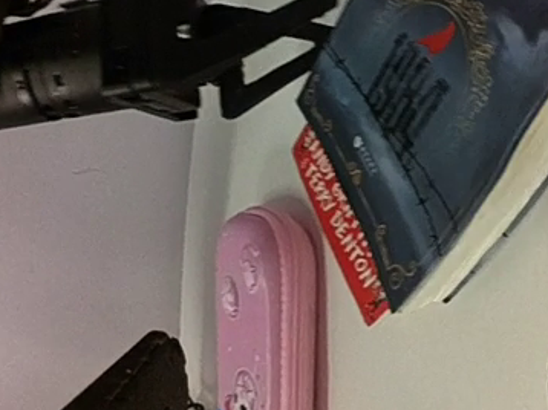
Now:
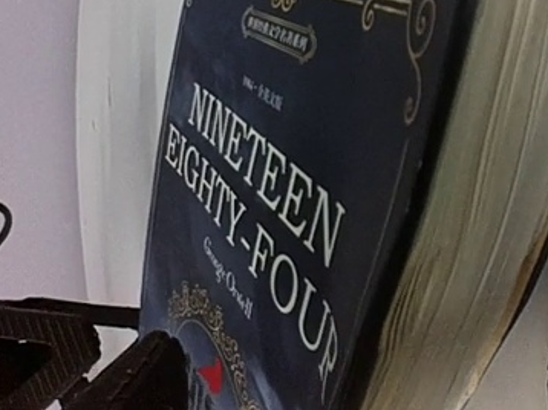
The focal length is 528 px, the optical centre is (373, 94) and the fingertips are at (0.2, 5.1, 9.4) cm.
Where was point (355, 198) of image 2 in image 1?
out of view
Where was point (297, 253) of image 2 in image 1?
out of view
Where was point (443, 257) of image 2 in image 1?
out of view
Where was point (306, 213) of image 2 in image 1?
out of view
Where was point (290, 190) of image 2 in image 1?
out of view
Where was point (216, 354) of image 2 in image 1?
[451, 20]
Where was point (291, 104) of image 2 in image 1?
out of view
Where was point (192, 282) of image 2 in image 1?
out of view
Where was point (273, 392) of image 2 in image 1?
[517, 27]
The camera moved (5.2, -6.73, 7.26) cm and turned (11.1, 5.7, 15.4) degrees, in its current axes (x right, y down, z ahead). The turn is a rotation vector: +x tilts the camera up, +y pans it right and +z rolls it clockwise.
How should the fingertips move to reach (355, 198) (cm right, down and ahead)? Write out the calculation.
In image 1: out of view, so can't triangulate
Estimated depth: about 8.7 cm
Right of the camera = (x - centre x) * depth / focal length = (355 - 373) * 8.7 / 528 = -0.3 cm
Down from the camera = (y - centre y) * depth / focal length = (198 - 94) * 8.7 / 528 = 1.7 cm
From the fingertips = (right, down, depth) - fingertips = (-0.3, 1.7, 8.7) - (0.2, 5.1, 9.4) = (-0.5, -3.4, -0.7) cm
Between the fingers? no
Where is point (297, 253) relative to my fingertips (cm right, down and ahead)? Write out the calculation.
In image 1: out of view, so can't triangulate
Estimated depth: about 10.0 cm
Right of the camera = (x - centre x) * depth / focal length = (297 - 373) * 10.0 / 528 = -1.4 cm
Down from the camera = (y - centre y) * depth / focal length = (253 - 94) * 10.0 / 528 = 3.0 cm
From the fingertips = (right, down, depth) - fingertips = (-1.4, 3.0, 10.0) - (0.2, 5.1, 9.4) = (-1.6, -2.1, 0.6) cm
Between the fingers? maybe
